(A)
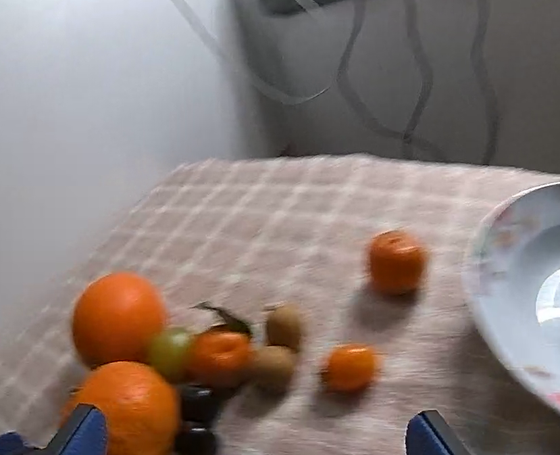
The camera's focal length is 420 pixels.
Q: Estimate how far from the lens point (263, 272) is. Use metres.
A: About 0.305 m.
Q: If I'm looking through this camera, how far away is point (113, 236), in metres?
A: About 0.434 m.
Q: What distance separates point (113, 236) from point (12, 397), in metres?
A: About 0.209 m.
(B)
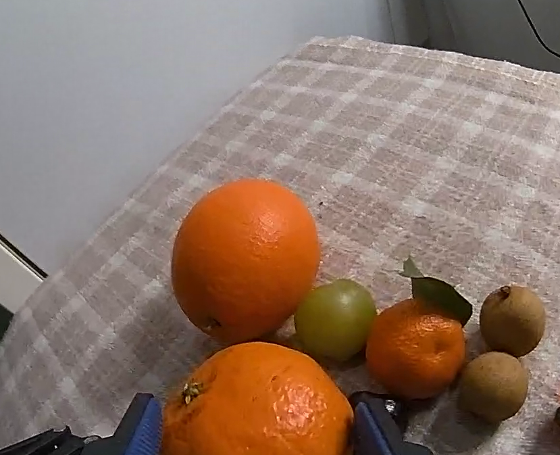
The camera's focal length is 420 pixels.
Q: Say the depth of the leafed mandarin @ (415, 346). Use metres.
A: About 0.132 m.
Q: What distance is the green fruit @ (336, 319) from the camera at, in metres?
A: About 0.159 m.
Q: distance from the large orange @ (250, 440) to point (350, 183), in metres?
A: About 0.168 m.
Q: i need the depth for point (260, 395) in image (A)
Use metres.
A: About 0.217 m.
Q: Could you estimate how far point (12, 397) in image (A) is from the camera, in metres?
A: About 0.274 m.
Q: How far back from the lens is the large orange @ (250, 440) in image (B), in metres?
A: About 0.100 m.
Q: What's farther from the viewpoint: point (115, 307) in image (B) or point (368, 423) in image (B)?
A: Point (115, 307) in image (B).
